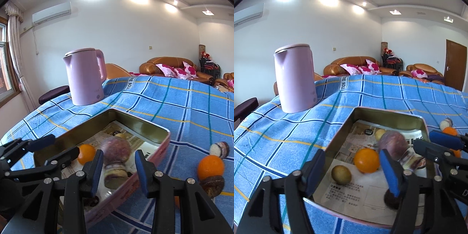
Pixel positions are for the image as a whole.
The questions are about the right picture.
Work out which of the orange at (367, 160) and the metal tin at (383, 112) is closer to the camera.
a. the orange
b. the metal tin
a. the orange
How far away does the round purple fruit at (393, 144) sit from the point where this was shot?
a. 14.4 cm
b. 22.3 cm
a. 14.4 cm
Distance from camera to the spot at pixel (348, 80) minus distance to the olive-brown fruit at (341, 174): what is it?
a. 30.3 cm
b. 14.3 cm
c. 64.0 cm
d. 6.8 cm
a. 30.3 cm
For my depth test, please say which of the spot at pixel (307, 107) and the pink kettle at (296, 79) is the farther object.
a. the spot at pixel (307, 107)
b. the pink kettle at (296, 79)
a. the spot at pixel (307, 107)
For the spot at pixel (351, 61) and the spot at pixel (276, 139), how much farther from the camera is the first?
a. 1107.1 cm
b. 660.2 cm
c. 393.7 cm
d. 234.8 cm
d. 234.8 cm
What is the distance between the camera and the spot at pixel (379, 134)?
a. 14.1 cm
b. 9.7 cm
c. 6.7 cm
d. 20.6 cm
d. 20.6 cm
